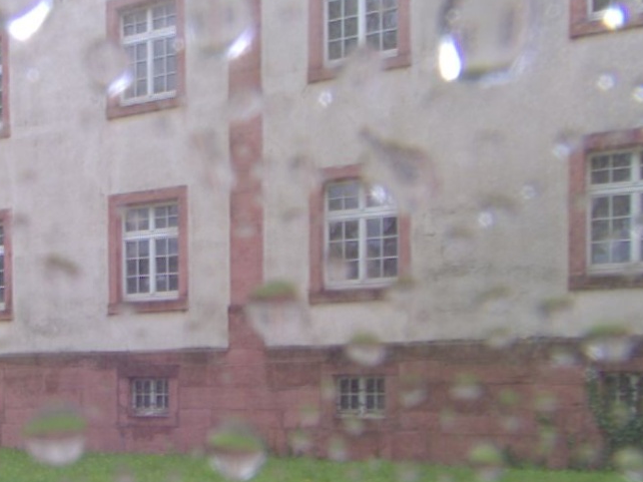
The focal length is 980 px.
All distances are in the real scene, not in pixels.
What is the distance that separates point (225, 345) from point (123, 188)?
10.9 ft

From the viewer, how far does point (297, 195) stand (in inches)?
627

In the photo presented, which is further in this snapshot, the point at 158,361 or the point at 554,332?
the point at 158,361

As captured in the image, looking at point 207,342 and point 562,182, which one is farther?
point 207,342

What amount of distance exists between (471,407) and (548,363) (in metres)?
1.18

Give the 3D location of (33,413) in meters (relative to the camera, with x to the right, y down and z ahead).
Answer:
(-5.26, 2.98, 17.32)

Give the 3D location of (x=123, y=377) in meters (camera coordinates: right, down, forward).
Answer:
(-3.41, 2.24, 16.68)

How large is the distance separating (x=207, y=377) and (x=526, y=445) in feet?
16.7

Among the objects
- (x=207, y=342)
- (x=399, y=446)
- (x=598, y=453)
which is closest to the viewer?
(x=598, y=453)

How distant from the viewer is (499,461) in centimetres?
1431

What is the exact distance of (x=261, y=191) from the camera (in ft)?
53.0

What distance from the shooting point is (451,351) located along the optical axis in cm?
1478

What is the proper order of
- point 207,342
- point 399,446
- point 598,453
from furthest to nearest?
point 207,342
point 399,446
point 598,453

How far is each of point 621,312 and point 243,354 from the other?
218 inches

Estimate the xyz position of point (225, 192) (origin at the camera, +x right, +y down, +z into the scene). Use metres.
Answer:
(-1.61, -0.78, 16.41)

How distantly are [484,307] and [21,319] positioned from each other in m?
8.36

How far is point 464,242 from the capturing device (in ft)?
49.0

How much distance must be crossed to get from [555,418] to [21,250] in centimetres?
975

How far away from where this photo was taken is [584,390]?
46.2 ft

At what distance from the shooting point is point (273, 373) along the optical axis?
15700 mm

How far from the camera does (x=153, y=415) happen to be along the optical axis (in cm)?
1659

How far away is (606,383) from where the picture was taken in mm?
14135

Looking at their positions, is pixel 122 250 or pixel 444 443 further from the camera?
pixel 122 250
